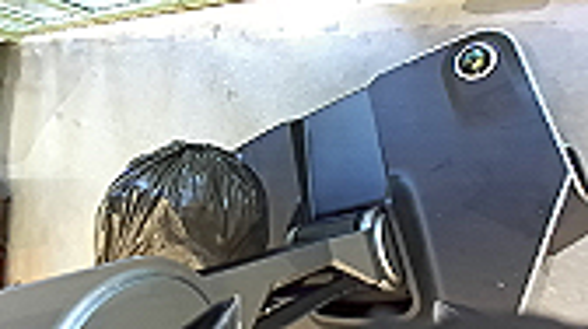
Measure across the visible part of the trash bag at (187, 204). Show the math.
Actual size ≈ 20.4 cm
Edge pixels: (108, 199), (265, 210)
Size in pixels = sqrt((265 - 108)^2 + (210 - 199)^2) = 157 px
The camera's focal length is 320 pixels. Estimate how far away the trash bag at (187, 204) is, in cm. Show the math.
Depth = focal length * actual size / size in pixels = 320 * 20.4 / 157 = 41.6 cm
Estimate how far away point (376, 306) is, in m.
0.496
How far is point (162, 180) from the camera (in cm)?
40.9
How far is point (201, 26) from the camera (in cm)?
128.9
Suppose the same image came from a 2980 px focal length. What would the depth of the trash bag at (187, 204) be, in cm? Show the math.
Depth = focal length * actual size / size in pixels = 2980 * 20.4 / 157 = 387.2 cm
